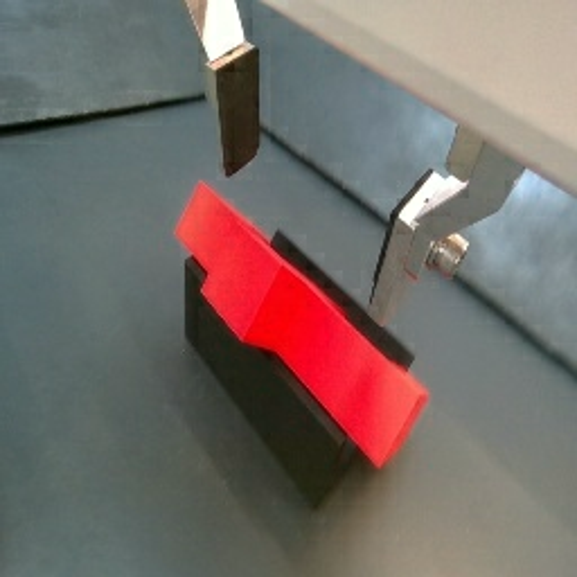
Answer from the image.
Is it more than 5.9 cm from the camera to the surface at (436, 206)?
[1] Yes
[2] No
1
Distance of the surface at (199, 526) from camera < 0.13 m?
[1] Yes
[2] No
2
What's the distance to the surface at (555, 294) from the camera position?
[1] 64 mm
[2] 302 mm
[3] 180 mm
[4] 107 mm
2
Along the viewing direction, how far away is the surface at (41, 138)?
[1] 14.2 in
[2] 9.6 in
1
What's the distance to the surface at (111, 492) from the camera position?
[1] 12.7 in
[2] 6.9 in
2
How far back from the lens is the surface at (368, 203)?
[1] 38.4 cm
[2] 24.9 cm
1
